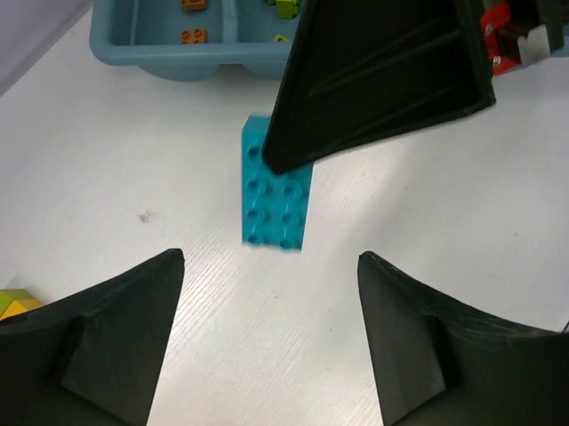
From the camera's point of view, is the point at (220, 358) more than 600 millimeters away? Yes or no?
no
From the camera's point of view, is the point at (77, 51) more than 600 millimeters away? Yes or no?
no
From the camera's point of view, is the point at (17, 204) more than 300 millimeters away? Yes or no?
yes
